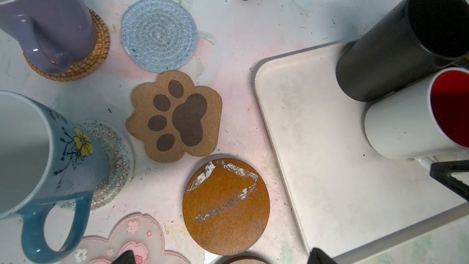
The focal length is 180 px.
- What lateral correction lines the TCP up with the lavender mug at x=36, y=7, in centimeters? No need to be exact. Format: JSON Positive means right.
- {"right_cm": -16}
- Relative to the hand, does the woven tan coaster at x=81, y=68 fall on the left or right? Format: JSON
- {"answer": "left"}
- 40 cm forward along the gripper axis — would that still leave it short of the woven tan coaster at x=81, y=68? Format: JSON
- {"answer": false}
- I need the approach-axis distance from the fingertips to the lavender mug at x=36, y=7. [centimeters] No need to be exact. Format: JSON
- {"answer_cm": 14}
